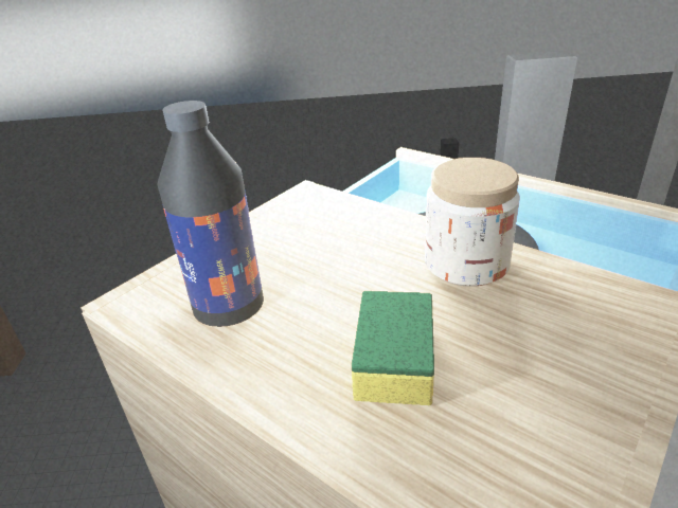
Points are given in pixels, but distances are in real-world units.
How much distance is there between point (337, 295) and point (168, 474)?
0.913 ft

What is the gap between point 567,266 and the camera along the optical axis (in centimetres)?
48.4

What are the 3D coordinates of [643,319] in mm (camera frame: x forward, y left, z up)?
(418, -246, -53)

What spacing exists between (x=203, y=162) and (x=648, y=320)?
1.213 feet

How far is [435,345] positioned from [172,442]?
26.6cm

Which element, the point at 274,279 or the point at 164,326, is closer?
the point at 164,326

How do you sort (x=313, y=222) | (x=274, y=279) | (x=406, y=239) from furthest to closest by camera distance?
(x=313, y=222) → (x=406, y=239) → (x=274, y=279)

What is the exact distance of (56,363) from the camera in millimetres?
2068

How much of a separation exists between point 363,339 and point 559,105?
54.05 inches

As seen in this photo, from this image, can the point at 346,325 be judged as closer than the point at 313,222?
Yes

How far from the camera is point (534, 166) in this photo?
1592mm

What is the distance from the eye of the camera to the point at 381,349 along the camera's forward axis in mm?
357

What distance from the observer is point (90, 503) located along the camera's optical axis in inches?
61.14

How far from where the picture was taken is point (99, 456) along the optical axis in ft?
5.541

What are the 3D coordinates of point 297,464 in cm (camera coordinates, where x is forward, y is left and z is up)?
(32.7, 2.6, -13.3)

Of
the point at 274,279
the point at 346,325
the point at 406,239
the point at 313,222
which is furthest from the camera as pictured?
the point at 313,222

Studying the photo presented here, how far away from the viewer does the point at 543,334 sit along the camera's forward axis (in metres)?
0.410

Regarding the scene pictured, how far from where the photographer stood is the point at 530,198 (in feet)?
2.232

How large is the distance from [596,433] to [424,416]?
0.109 meters

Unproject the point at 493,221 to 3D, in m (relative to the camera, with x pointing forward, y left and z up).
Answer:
(0.424, -0.126, 0.027)

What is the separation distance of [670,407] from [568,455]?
85mm

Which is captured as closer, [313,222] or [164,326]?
[164,326]

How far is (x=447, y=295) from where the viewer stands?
18.03 inches
